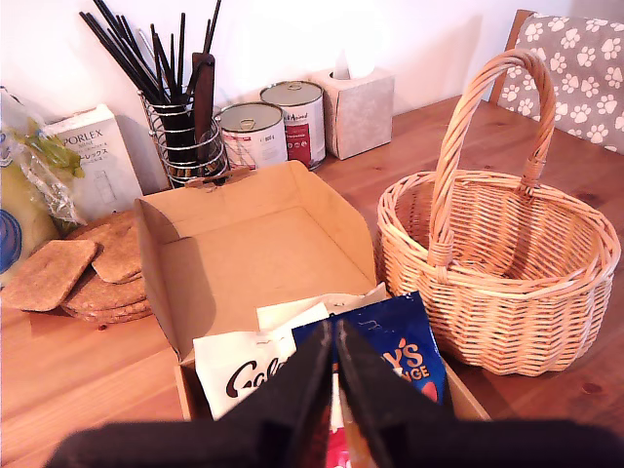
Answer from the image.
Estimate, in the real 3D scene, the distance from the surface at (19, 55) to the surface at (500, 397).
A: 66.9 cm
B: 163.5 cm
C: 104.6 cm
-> A: 66.9 cm
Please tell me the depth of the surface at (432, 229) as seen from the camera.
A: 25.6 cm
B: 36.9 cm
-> B: 36.9 cm
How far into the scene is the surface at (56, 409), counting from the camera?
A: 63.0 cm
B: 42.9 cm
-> B: 42.9 cm
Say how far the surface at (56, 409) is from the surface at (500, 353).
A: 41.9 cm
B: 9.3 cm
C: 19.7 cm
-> A: 41.9 cm
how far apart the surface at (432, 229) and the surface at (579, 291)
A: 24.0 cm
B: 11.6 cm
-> B: 11.6 cm
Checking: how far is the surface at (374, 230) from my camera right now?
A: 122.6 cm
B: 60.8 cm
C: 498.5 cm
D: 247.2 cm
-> B: 60.8 cm
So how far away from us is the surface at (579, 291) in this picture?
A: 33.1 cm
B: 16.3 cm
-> A: 33.1 cm
